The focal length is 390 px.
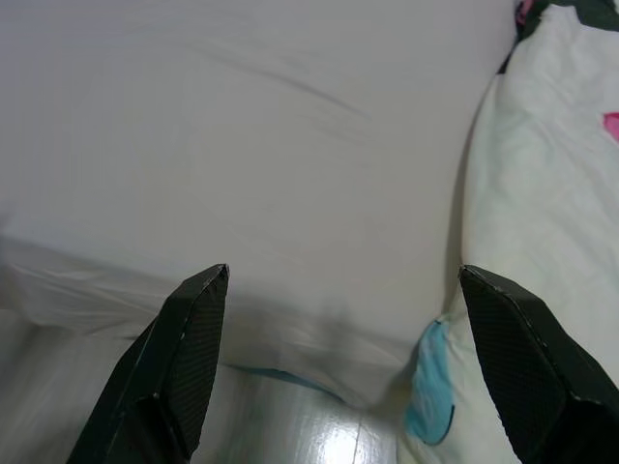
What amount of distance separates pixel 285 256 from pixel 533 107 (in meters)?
0.251

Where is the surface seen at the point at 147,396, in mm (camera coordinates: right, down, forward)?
(-28, 29, 66)

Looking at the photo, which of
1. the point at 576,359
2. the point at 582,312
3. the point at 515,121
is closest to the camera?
the point at 576,359

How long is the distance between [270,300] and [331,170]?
130 mm

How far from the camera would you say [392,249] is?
0.326 m

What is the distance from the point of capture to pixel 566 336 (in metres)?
0.076

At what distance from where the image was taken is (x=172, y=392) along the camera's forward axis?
7.1 centimetres

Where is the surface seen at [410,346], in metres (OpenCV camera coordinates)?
(0.075, 0.089, 0.293)

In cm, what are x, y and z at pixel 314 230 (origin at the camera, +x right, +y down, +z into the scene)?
(0.4, 0.3, 33.8)

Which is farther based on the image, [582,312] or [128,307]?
[128,307]

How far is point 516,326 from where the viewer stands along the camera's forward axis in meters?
0.081

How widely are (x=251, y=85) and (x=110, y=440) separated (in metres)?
0.396

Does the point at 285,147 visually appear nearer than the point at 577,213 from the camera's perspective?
No

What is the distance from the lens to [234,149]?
1.224ft

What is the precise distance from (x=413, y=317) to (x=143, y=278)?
0.230 meters

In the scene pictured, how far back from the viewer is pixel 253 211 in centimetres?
34.7

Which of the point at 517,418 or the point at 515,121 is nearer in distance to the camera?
the point at 517,418

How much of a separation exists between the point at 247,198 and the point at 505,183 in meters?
0.212

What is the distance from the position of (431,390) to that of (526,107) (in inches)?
9.92

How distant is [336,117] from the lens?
39.2 centimetres

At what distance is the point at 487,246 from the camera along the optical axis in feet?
0.888

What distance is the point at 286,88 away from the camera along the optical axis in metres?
0.409

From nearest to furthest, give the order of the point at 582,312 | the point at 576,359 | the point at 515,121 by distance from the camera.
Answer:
1. the point at 576,359
2. the point at 582,312
3. the point at 515,121
